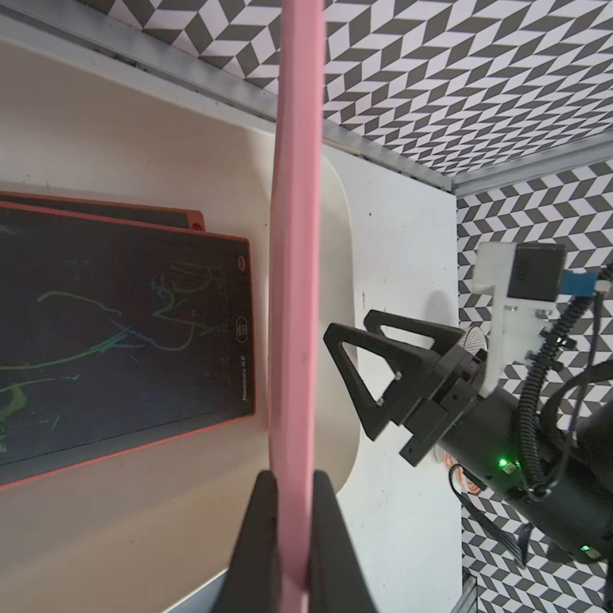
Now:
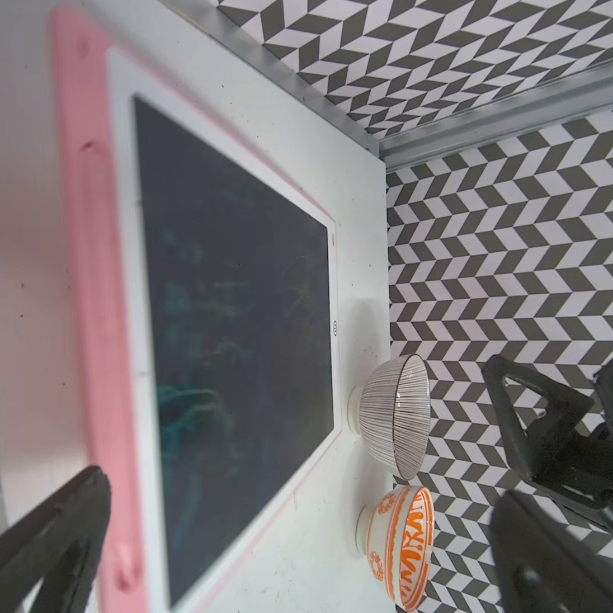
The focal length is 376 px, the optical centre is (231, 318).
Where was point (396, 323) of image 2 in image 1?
[463, 308]
